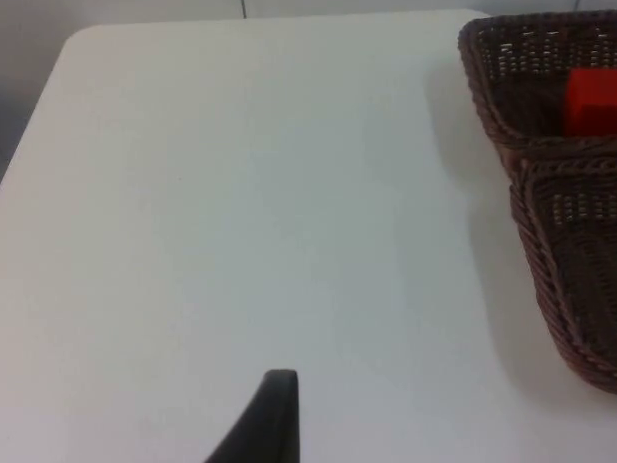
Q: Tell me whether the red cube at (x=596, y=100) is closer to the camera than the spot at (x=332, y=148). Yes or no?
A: yes
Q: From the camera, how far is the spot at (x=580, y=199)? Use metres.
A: 0.483 metres
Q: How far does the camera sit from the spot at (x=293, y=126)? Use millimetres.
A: 617 millimetres
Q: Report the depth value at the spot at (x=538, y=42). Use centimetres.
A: 59.8 centimetres
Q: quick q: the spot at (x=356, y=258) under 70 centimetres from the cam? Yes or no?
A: yes
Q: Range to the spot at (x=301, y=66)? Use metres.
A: 0.683 metres
